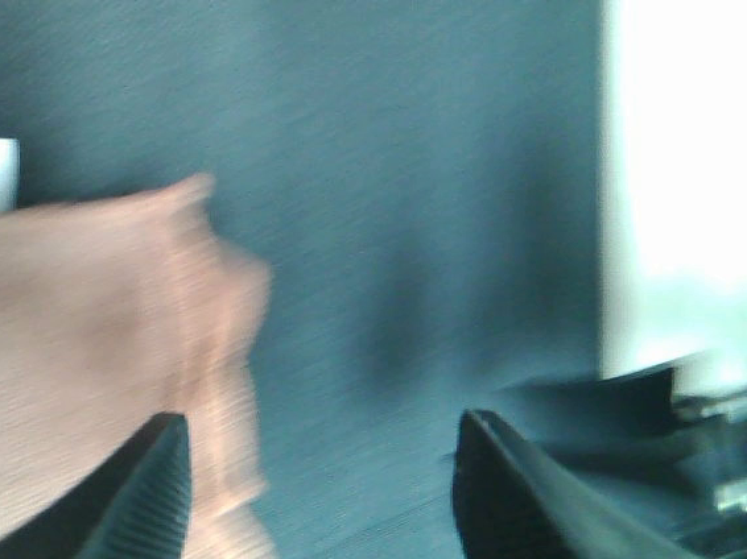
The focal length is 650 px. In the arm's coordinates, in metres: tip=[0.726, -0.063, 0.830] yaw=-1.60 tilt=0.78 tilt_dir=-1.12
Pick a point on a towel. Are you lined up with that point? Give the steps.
Towel: at (48, 369)
Going straight down, the gripper lands at: (98, 384)
Error right in the image ~ -0.014 m
Error up in the image ~ 0.006 m
Image right, in the arm's axes = (cos(yaw), sin(yaw)) = (cos(-1.60), sin(-1.60)) = (-0.029, -1.000)
Image up, in the arm's axes = (-sin(yaw), cos(yaw)) = (1.000, -0.029)
Move = error right * image right + error up * image up = -0.014 * (-0.029, -1.000) + 0.006 * (1.000, -0.029) = (0.006, 0.014) m
Goal = tip + move = (0.726, -0.063) + (0.006, 0.014) = (0.732, -0.049) m
Distance to move = sqrt(0.006**2 + 0.014**2) = 0.015 m
Lined up (within 0.02 m)? 0.015 < 0.02, so yes
